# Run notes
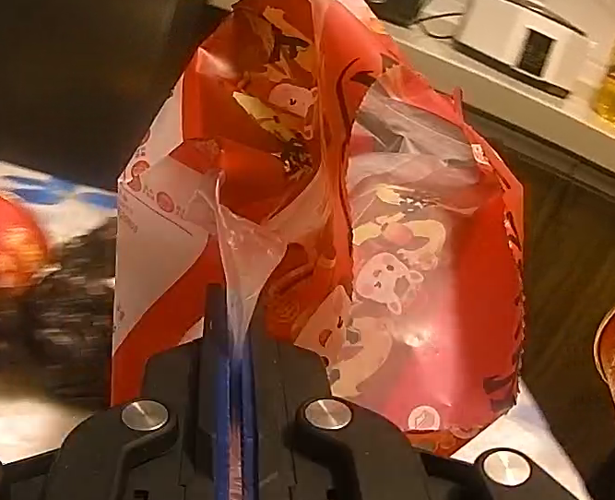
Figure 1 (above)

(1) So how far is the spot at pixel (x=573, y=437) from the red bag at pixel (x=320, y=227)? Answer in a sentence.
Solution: The distance of the spot at pixel (x=573, y=437) from the red bag at pixel (x=320, y=227) is about 109.7 cm.
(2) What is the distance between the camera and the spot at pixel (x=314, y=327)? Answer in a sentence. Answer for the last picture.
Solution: The distance from the camera to the spot at pixel (x=314, y=327) is 12.8 cm.
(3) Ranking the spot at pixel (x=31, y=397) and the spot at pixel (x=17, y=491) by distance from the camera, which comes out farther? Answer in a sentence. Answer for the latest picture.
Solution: Of the two, the spot at pixel (x=31, y=397) and the spot at pixel (x=17, y=491), the farther is the spot at pixel (x=31, y=397).
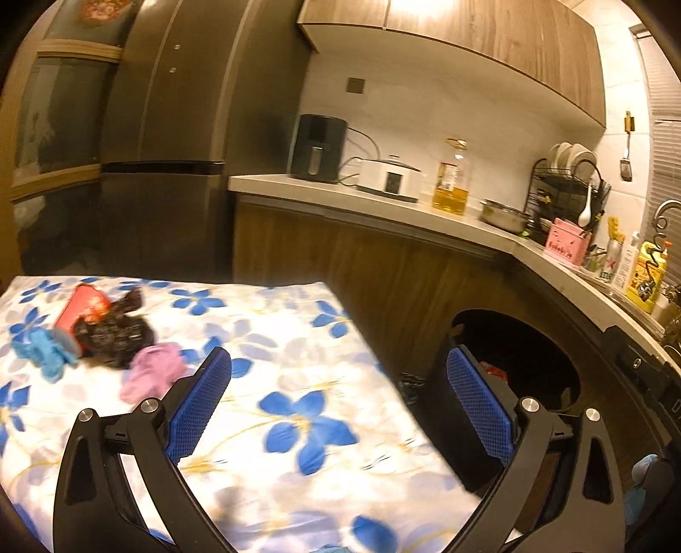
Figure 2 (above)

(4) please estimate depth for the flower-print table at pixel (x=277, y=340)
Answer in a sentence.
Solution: Along the camera's viewing axis, the flower-print table at pixel (x=277, y=340) is 35.4 cm out.
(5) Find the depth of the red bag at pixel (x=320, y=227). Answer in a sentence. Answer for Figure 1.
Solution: The red bag at pixel (x=320, y=227) is at a depth of 12.9 cm.
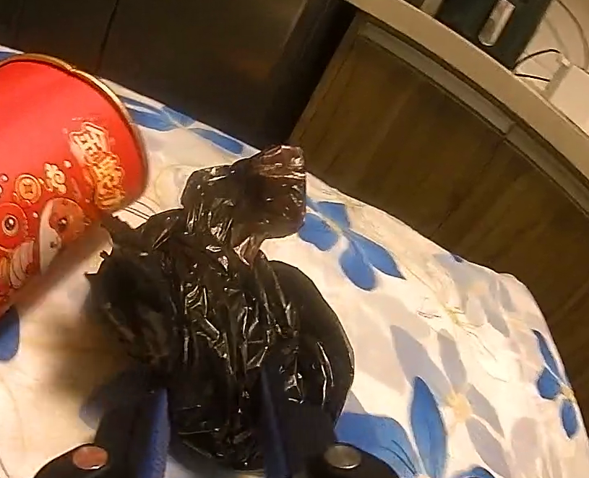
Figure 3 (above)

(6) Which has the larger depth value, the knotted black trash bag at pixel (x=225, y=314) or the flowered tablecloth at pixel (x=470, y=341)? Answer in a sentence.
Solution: In this photo, of the knotted black trash bag at pixel (x=225, y=314) and the flowered tablecloth at pixel (x=470, y=341), the more distant one is the flowered tablecloth.
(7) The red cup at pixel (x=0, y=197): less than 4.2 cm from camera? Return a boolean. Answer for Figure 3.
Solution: false
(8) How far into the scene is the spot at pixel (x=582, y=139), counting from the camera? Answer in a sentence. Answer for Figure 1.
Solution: The range from the camera to the spot at pixel (x=582, y=139) is 78.2 cm.
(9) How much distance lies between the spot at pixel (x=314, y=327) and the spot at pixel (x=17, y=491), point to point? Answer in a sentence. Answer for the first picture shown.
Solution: The spot at pixel (x=314, y=327) and the spot at pixel (x=17, y=491) are 7.5 cm apart.
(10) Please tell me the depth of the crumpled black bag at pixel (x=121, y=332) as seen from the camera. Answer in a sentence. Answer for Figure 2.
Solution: Measured from the camera, the crumpled black bag at pixel (x=121, y=332) is 21.0 cm away.
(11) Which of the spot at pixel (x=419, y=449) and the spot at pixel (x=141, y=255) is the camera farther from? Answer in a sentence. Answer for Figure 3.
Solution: As for the spot at pixel (x=419, y=449) and the spot at pixel (x=141, y=255), the farther away is the spot at pixel (x=419, y=449).
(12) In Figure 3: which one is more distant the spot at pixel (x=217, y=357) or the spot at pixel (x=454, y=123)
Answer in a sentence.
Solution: Depth comparison of the spot at pixel (x=217, y=357) and the spot at pixel (x=454, y=123): the farther is the spot at pixel (x=454, y=123).
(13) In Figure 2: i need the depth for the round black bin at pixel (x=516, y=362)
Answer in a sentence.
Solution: The range from the camera to the round black bin at pixel (x=516, y=362) is 36.2 cm.
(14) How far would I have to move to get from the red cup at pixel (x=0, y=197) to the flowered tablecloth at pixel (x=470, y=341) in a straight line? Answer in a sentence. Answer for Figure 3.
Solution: In the real scene, the red cup at pixel (x=0, y=197) and the flowered tablecloth at pixel (x=470, y=341) are separated by 28.1 cm, point to point.
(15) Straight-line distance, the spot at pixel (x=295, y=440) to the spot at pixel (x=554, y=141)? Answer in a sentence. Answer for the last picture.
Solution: The segment joining the spot at pixel (x=295, y=440) and the spot at pixel (x=554, y=141) has a length of 69.1 cm.
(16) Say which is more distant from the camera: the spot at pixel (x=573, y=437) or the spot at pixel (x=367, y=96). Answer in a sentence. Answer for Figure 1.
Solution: Seen from the camera, of the spot at pixel (x=573, y=437) and the spot at pixel (x=367, y=96) the further one is the spot at pixel (x=573, y=437).
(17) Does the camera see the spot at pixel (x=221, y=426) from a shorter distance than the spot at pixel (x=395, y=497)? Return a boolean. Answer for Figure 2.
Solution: false
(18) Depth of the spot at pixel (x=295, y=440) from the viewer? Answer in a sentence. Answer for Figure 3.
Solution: Seen from the camera, the spot at pixel (x=295, y=440) lies at a depth of 8.2 cm.
